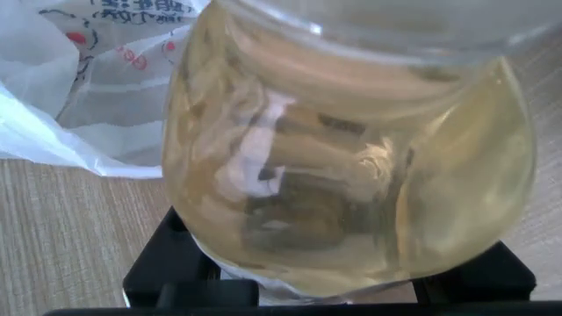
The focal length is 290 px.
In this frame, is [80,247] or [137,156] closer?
[80,247]

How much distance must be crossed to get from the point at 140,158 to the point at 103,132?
0.129 feet

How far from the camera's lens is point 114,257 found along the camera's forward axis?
0.648 feet

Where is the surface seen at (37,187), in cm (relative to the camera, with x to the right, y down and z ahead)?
(-17.5, 2.2, 20.3)

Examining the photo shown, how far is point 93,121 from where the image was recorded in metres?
0.247

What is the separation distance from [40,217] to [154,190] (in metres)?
0.075

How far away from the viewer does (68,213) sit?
0.201m

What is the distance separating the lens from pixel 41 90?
235 mm

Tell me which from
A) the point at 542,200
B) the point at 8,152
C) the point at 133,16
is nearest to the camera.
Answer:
the point at 8,152

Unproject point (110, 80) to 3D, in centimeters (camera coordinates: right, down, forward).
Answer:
(-16.5, -7.5, 27.6)

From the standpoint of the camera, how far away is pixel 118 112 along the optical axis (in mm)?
264

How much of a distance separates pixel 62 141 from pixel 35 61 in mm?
128

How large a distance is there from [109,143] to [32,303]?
0.123 m

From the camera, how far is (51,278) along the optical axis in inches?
6.94

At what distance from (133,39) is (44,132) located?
0.655 ft

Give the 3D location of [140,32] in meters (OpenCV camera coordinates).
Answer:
(-0.164, -0.146, 0.334)

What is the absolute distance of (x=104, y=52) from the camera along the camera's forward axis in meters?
0.293

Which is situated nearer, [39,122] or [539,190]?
[39,122]

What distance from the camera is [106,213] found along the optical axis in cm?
21.2

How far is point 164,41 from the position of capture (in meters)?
0.323

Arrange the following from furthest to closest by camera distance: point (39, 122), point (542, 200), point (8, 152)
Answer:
point (542, 200) > point (8, 152) > point (39, 122)

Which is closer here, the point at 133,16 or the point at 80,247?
the point at 80,247

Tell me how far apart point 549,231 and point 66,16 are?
52.7 centimetres
